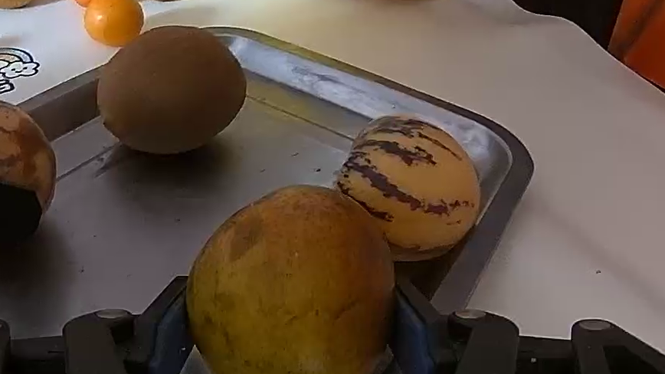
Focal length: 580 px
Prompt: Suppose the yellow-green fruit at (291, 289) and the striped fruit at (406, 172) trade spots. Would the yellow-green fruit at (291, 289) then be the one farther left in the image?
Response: no

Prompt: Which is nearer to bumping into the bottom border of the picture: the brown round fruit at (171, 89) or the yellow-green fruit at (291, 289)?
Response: the yellow-green fruit

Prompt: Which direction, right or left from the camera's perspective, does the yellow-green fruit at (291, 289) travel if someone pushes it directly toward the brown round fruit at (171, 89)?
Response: left

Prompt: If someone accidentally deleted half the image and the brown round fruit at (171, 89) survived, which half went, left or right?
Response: right

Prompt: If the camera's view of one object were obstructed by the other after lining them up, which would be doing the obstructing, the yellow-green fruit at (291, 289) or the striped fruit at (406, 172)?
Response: the yellow-green fruit

